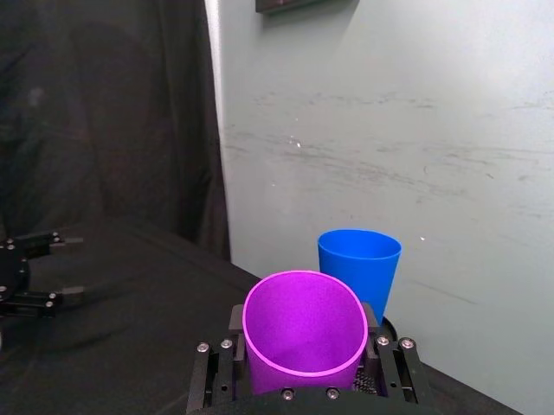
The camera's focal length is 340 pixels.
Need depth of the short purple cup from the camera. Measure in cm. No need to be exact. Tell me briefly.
Maybe 17 centimetres.
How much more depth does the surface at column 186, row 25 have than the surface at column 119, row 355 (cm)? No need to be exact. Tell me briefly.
by 47 centimetres
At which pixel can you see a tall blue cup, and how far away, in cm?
column 358, row 267, 24 centimetres
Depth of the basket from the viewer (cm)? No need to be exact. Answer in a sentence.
I don't see the basket anywhere in the frame.
